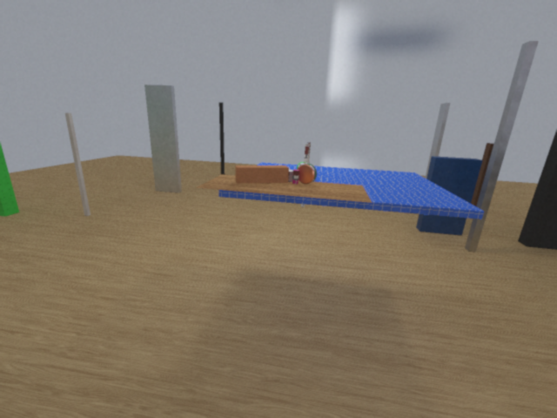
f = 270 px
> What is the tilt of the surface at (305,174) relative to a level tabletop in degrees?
Approximately 90 deg.
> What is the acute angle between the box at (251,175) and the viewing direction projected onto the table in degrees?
Approximately 76 deg.
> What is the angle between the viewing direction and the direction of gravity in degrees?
Approximately 72 deg.
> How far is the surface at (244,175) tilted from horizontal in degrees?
Approximately 90 deg.
